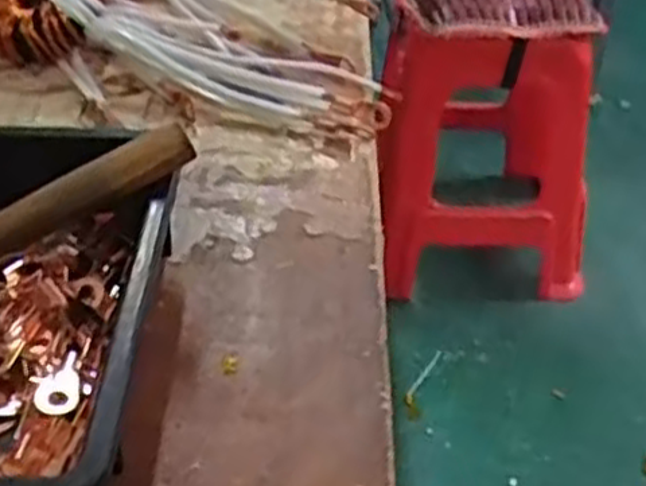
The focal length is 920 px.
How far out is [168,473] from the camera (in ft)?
1.39

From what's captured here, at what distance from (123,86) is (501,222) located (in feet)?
2.53

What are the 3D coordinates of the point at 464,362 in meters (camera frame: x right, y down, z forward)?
(0.216, 0.182, 1.384)

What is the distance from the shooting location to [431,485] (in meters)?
1.22

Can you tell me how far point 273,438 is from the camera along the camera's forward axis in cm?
43.7

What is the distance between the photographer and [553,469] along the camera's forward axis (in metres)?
1.26

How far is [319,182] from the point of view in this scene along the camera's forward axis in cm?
60.5

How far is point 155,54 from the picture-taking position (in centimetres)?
69.2

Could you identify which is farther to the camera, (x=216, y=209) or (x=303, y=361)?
(x=216, y=209)

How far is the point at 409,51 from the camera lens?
1462 mm

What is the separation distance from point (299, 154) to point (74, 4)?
0.713ft

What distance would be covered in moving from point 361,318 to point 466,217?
894 mm

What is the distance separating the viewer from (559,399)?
1.31 m

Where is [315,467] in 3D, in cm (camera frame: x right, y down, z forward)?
(-0.3, 10.3, 42.2)

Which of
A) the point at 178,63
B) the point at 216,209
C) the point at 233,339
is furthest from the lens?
the point at 178,63

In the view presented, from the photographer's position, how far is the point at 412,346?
139.4 cm

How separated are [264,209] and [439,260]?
919mm

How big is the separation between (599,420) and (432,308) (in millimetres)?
305

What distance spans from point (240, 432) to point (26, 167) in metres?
0.21

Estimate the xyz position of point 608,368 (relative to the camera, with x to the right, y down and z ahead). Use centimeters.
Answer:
(42.9, 18.8, 135.6)

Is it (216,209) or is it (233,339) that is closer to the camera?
(233,339)

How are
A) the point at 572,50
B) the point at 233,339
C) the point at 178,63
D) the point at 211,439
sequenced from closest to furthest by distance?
1. the point at 211,439
2. the point at 233,339
3. the point at 178,63
4. the point at 572,50
